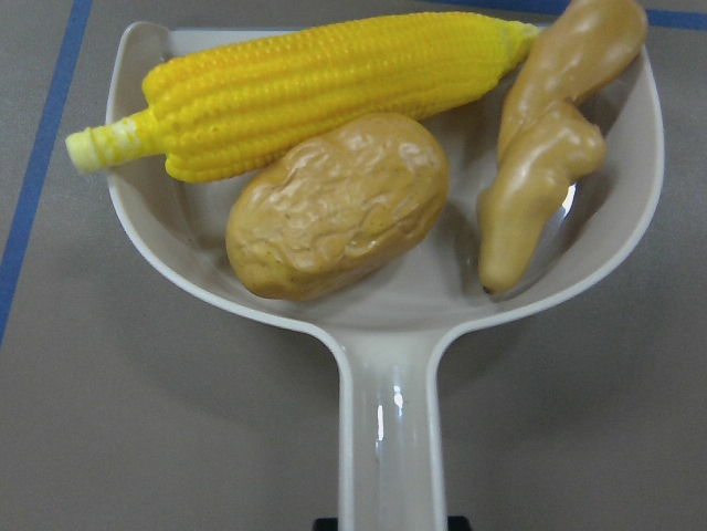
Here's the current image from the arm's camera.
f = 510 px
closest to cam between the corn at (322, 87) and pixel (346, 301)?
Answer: the corn at (322, 87)
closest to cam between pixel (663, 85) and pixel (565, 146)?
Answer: pixel (565, 146)
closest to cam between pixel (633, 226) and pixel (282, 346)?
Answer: pixel (633, 226)
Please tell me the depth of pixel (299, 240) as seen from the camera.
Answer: around 18.5 centimetres
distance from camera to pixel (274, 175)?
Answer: around 19.2 centimetres
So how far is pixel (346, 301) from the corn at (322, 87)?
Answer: around 8.9 centimetres
